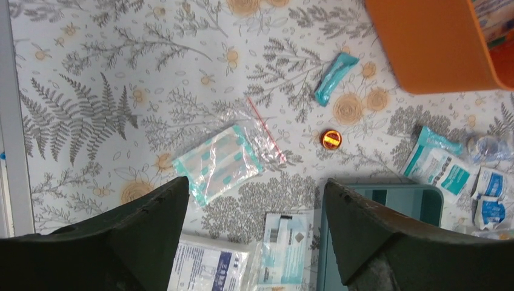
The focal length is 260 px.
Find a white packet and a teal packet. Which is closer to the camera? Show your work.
White packet: at (433, 168), depth ≈ 35.1 cm
Teal packet: at (345, 63), depth ≈ 31.4 cm
Comparison: 31.4 < 35.1
Closer to the camera: teal packet
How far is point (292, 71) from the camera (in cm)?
31.4
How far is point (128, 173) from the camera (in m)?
0.308
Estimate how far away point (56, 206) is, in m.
0.303
